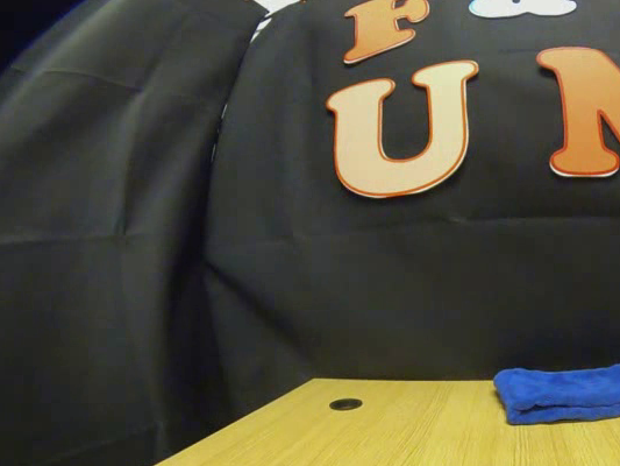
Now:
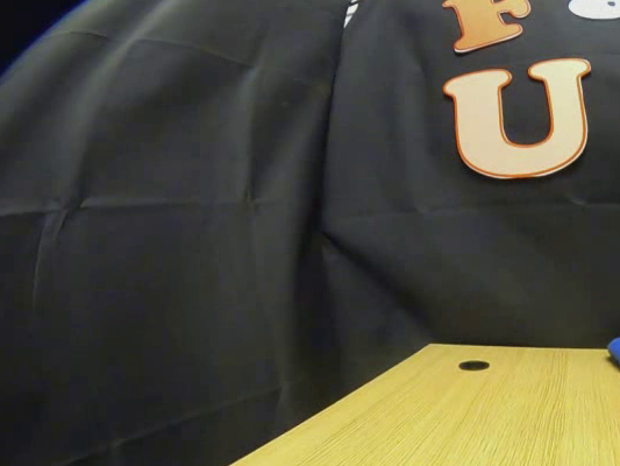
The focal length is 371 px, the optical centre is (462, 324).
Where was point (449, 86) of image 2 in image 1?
[332, 100]
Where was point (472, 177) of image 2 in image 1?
[349, 198]
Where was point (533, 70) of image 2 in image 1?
[417, 76]
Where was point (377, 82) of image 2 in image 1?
[266, 100]
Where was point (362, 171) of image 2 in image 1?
[243, 196]
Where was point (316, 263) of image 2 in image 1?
[197, 297]
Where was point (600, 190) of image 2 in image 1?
[484, 205]
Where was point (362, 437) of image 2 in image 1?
out of view
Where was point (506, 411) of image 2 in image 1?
[353, 461]
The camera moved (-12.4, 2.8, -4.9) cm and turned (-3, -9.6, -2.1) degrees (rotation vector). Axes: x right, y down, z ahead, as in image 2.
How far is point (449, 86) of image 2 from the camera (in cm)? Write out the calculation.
Match in image 1: (332, 100)
Lens distortion: too large to triangulate
Depth by eye ≈ 70.2 cm
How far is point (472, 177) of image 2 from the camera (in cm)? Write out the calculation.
Match in image 1: (349, 198)
Lens distortion: too large to triangulate
Depth by eye ≈ 73.1 cm
